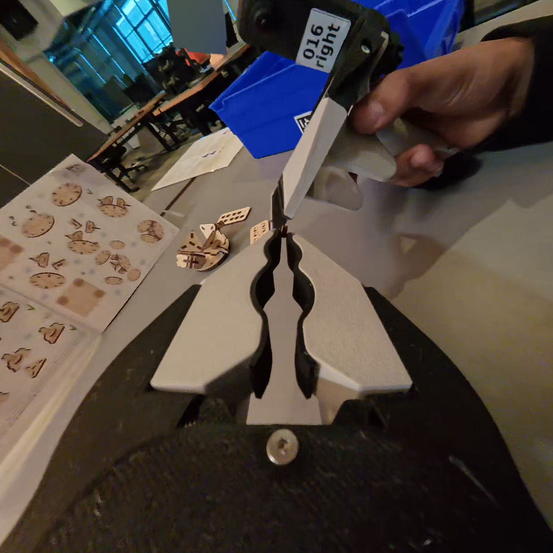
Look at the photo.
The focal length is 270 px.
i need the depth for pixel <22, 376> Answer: 0.307 m.
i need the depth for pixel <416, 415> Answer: 0.059 m.
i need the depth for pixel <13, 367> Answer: 0.304 m.
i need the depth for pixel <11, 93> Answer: 0.368 m.
